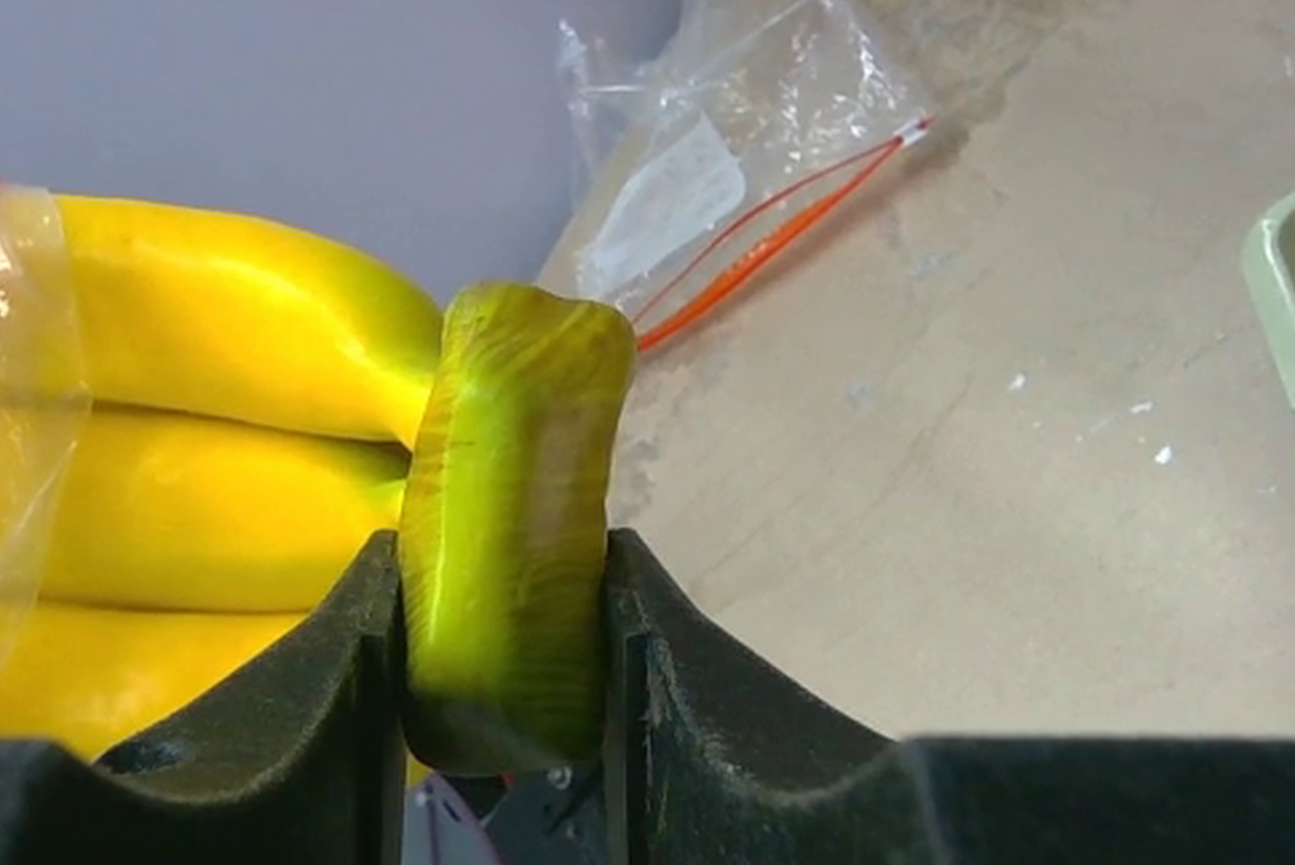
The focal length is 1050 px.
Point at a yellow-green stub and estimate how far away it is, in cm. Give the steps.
Position in the image: (501, 542)
Opposite edges: (488, 773), (531, 287)
Apparent span = √((531 - 488)² + (773 - 287)²) = 488 px
Real span ≈ 5.4 cm
Distance from the camera = focal length · real span / apparent span = 1050 · 5.4 / 488 = 11.6 cm
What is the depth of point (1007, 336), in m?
0.459
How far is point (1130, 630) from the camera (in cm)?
37.9
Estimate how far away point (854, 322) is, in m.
0.534
